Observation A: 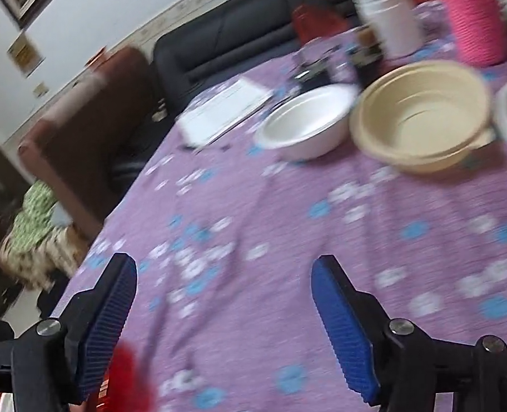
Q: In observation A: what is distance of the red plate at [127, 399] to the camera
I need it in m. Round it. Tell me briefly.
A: 0.27 m or so.
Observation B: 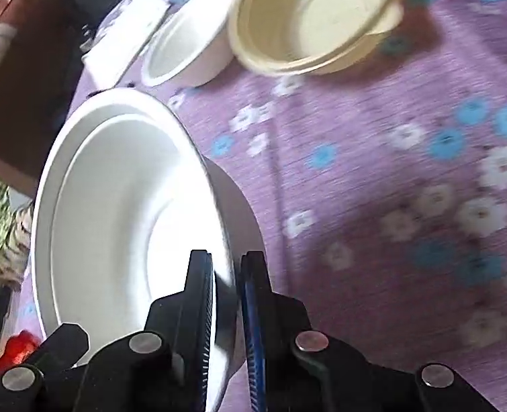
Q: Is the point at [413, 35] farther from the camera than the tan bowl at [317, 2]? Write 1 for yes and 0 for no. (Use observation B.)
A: 0
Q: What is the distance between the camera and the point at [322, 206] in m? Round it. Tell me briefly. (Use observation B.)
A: Estimated at 0.26 m.
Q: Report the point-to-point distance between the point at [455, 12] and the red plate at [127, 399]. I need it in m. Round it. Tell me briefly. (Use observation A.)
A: Estimated: 0.56 m.
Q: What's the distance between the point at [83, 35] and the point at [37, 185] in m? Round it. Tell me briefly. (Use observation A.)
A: roughly 1.03 m
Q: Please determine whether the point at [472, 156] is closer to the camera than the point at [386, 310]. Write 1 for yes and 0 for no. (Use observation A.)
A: 0
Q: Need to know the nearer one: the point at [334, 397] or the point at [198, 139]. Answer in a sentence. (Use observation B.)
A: The closer one is the point at [334, 397].
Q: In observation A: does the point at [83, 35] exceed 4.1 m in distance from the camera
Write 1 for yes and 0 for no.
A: 0
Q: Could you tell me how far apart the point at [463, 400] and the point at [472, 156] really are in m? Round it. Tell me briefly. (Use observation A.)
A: 0.28 m
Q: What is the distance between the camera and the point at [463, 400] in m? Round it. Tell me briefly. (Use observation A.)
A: About 0.06 m.
